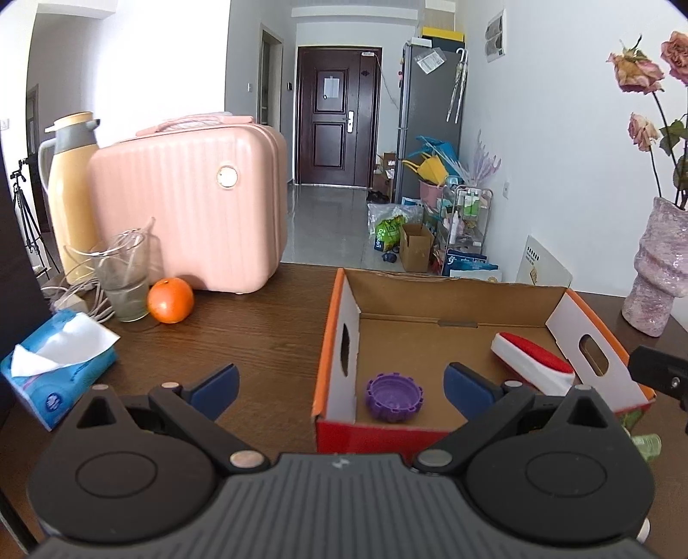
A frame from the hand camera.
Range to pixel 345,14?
Depth: 308.4 centimetres.
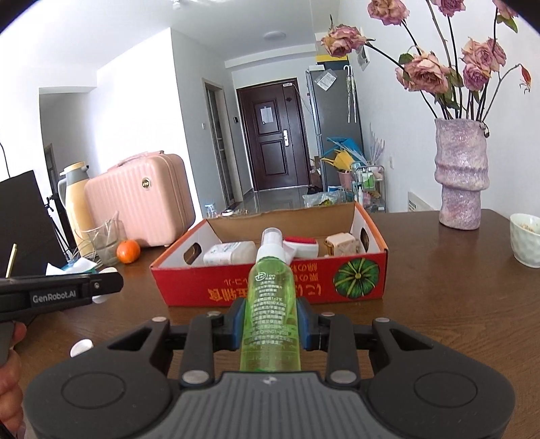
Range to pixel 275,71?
Depth: 385.8 centimetres.
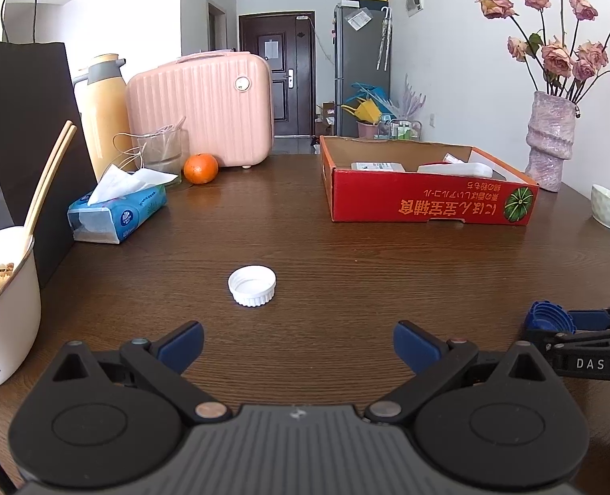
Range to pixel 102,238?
Depth: 33.4 centimetres.
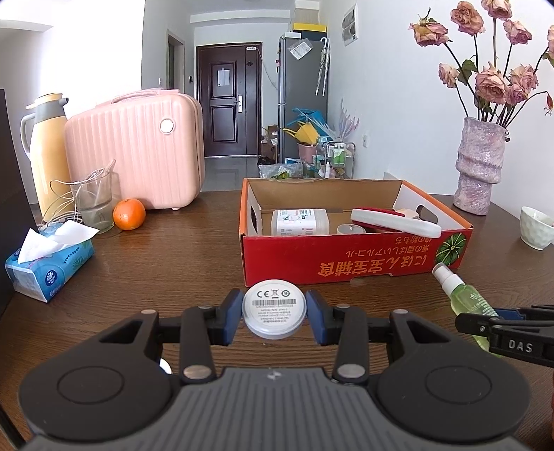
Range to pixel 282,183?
Depth: 48.4 centimetres.
